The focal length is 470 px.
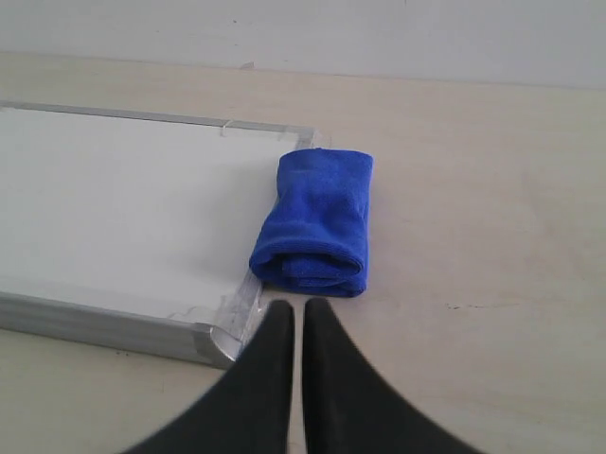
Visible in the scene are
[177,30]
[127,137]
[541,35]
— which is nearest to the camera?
[127,137]

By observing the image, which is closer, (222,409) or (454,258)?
(222,409)

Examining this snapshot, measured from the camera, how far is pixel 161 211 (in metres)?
0.42

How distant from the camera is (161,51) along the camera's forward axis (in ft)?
2.26

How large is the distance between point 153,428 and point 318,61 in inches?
20.27

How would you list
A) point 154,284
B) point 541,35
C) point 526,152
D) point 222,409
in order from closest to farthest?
point 222,409, point 154,284, point 526,152, point 541,35

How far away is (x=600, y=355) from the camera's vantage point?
0.30 m

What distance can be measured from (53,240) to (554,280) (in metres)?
0.40

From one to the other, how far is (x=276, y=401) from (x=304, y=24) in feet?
2.02

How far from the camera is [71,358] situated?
0.31 metres

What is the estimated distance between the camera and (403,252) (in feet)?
1.23

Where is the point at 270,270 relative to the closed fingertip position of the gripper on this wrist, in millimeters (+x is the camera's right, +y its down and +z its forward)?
(-23, 15, 223)

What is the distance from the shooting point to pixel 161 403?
0.929 feet

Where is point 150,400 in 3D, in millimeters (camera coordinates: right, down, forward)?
(-92, 117, 285)

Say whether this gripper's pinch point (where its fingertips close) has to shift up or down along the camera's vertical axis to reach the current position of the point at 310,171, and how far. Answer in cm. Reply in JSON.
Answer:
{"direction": "up", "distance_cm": 6.2}

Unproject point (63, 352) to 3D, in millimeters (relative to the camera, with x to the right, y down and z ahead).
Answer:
(-158, 97, 314)

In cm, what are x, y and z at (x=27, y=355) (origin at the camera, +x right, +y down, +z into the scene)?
(-18.1, 9.8, 31.2)

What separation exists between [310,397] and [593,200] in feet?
1.38

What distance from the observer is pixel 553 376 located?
287mm

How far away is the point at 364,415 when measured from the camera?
0.225 ft

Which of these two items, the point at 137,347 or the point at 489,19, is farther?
the point at 489,19

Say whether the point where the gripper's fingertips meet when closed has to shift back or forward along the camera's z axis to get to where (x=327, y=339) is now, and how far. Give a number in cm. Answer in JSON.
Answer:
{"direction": "back", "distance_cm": 2.6}

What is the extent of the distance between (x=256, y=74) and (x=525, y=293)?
0.47 metres

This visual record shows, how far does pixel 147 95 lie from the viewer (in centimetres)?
61.0

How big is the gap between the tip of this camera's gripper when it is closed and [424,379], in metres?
0.20

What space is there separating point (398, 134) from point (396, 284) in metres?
0.22

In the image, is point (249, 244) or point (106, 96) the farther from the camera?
point (106, 96)
